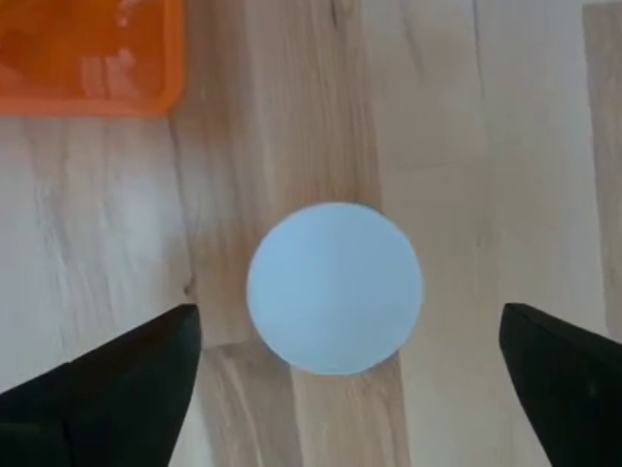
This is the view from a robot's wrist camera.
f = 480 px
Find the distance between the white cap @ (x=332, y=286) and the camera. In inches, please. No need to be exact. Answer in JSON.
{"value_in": 5}
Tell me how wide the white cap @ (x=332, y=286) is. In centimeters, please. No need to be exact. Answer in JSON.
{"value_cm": 4}
